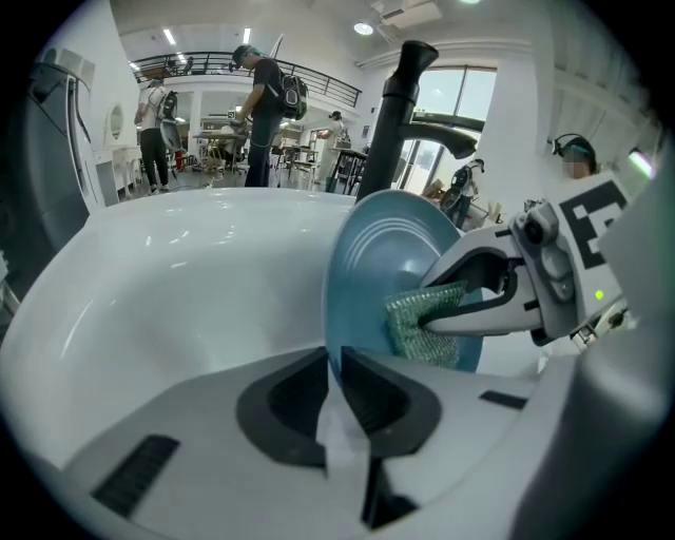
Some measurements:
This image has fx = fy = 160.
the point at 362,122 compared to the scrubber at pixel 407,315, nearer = The scrubber at pixel 407,315
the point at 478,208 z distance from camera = 222.3 cm
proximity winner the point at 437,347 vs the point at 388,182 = The point at 437,347
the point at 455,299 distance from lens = 12.3 cm
